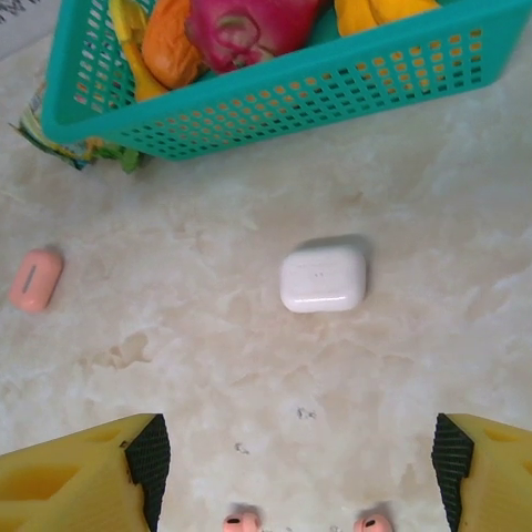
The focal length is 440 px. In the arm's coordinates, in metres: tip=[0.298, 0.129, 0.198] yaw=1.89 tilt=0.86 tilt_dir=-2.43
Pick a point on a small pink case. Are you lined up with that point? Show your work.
Small pink case: at (34, 283)
Where the gripper would land if it went straight down: (430, 423)
Offset right in the image ≈ -0.338 m
Offset up in the image ≈ 0.123 m
Image right, in the arm's axes = (cos(yaw), sin(yaw)) = (cos(1.89), sin(1.89)) = (-0.314, 0.949)
Image up, in the arm's axes = (-sin(yaw), cos(yaw)) = (-0.949, -0.314)
Move = offset right × image right + offset up × image up = -0.338 × (-0.314, 0.949) + 0.123 × (-0.949, -0.314) = (-0.011, -0.359) m
Target = tip + move = (0.298, 0.129) + (-0.011, -0.359) = (0.287, -0.230) m
Distance to move = √((-0.011)² + (-0.359)²) = 0.359 m
Lined up (within 0.02 m)? 0.359 ≥ 0.02, so no
